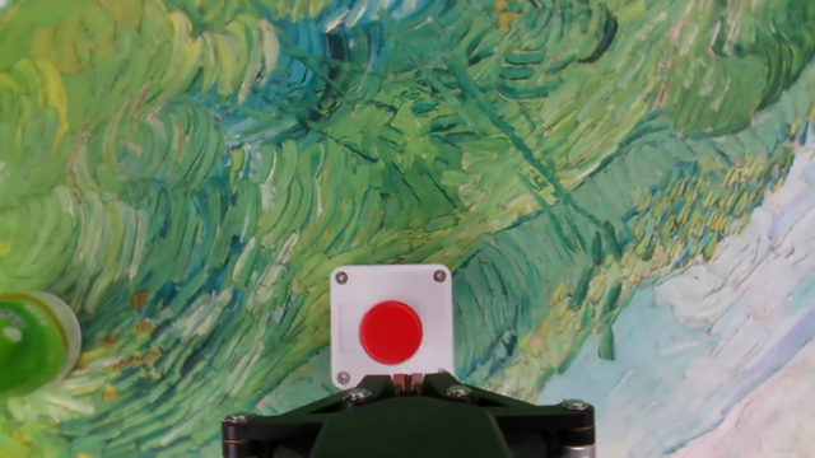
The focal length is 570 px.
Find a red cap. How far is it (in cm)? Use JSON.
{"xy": [391, 322], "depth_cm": 31.3}
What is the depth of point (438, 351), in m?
0.34
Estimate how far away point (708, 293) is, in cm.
40.9
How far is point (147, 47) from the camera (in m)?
0.41
